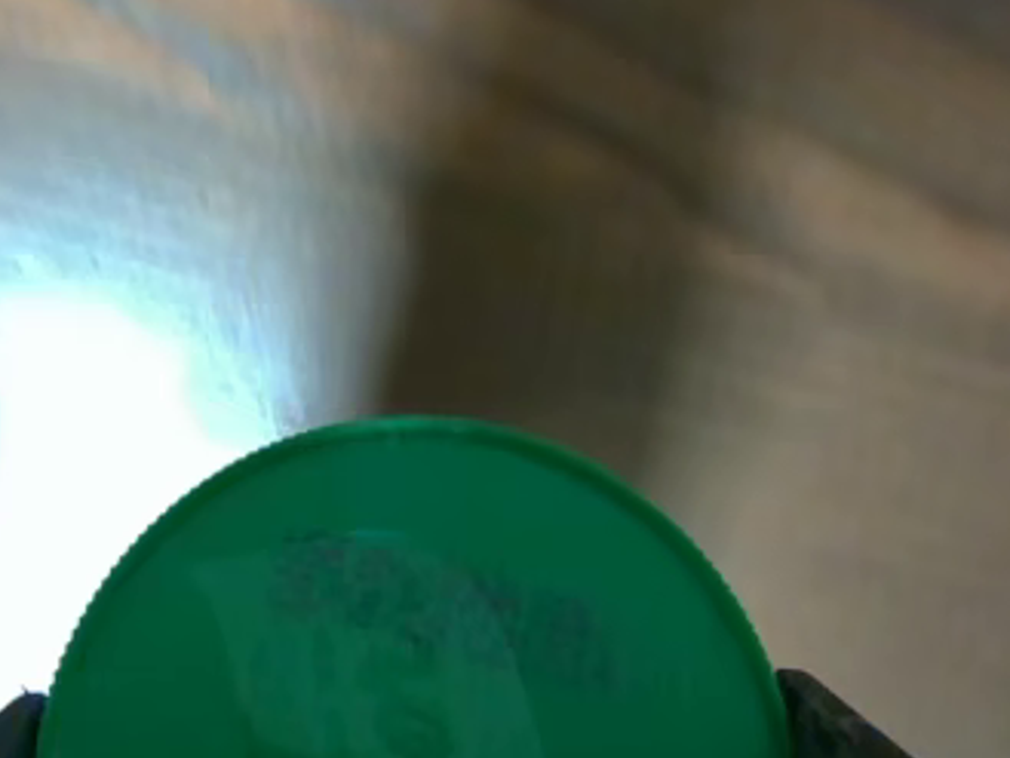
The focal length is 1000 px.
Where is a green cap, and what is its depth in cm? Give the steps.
Position in the image: (415, 734)
Endpoints: (50, 692), (775, 692)
Size in pixels = 775 − 50 = 725 px
True size ≈ 6.0 cm
Distance = focal length × true size / size in pixels = 1000 × 6.0 / 725 = 8.3 cm
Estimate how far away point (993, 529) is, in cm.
19.4
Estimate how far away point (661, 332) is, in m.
0.181
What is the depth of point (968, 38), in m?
0.165
